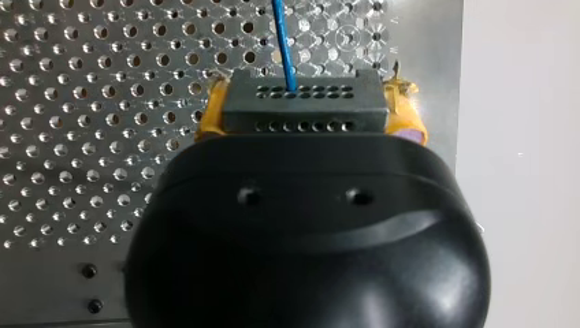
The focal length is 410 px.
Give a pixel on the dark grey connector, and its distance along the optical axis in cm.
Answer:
(301,103), 12.1 cm

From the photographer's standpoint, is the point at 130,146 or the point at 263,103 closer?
the point at 263,103

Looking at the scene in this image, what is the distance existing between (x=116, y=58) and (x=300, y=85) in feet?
0.680

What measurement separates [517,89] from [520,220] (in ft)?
0.367

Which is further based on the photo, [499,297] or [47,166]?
[499,297]

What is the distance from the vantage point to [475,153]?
33.3 centimetres

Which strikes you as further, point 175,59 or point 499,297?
point 499,297

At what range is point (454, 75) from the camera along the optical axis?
30.2 centimetres

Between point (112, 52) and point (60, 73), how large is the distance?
40 millimetres

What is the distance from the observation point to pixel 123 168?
30.4cm

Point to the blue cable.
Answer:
(283, 41)

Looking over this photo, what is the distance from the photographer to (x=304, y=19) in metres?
0.288

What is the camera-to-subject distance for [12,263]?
1.035 feet

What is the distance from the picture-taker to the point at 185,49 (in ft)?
0.946

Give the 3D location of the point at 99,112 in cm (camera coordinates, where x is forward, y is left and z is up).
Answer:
(29.5, 13.6, 4.0)

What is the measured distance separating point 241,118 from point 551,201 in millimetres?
330

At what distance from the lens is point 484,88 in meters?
0.319

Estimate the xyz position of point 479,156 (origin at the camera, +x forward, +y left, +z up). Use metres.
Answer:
(0.333, -0.154, 0.009)

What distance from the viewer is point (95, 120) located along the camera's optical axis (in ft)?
0.970
